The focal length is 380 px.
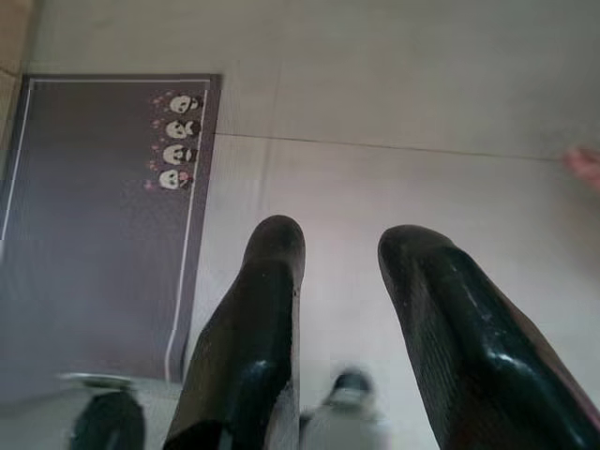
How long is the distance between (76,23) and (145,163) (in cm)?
41.4

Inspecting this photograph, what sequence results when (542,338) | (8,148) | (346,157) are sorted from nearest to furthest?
(542,338) < (346,157) < (8,148)

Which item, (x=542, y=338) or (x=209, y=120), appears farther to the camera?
(x=209, y=120)

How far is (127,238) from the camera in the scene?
72.9 centimetres

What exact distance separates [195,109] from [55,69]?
37.8 cm

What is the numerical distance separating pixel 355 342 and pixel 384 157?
327 mm

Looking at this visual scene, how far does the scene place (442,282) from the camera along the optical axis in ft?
0.219

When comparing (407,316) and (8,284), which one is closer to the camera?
(407,316)

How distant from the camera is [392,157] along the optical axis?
0.680 meters

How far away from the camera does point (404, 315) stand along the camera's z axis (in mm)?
85

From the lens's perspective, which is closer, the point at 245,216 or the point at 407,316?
the point at 407,316

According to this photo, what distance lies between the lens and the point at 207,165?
726mm

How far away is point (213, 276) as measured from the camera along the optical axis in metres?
0.695

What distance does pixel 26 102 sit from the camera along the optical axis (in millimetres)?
844

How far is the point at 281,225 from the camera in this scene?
0.097 meters

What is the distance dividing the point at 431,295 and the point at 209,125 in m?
0.725

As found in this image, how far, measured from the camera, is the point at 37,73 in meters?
0.860

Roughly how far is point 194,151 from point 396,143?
1.245ft

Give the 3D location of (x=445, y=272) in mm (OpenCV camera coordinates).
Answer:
(26, 10, 68)

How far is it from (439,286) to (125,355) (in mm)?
757

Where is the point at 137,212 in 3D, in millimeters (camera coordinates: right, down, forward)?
(-317, -7, 734)

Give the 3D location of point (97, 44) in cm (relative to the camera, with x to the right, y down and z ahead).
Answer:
(-45.6, -38.4, 85.3)

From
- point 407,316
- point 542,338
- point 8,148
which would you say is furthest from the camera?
point 8,148
